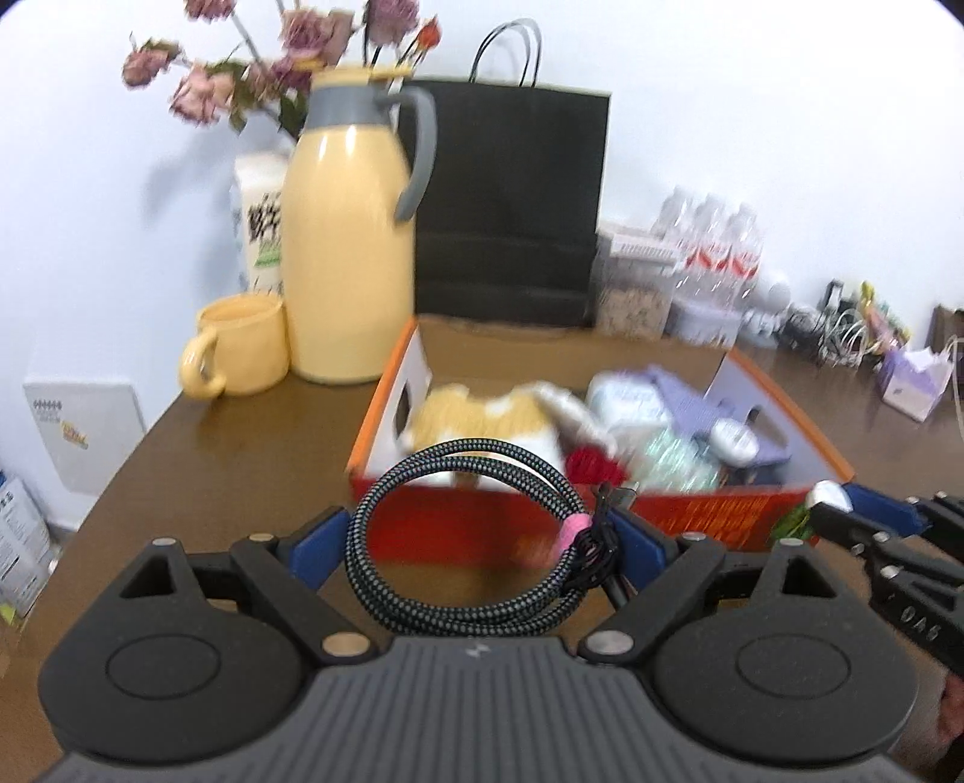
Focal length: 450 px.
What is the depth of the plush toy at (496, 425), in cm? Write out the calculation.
Actual span ~ 10.1 cm
Edge pixels: (412, 414), (556, 433)
Span in pixels = sqrt((556 - 412)**2 + (433 - 414)**2) = 145 px
Depth = focal length * actual span / span in pixels = 450 * 10.1 / 145 = 31.3 cm
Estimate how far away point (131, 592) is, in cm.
6.5
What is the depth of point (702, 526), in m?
0.234
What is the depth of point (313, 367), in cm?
43.4
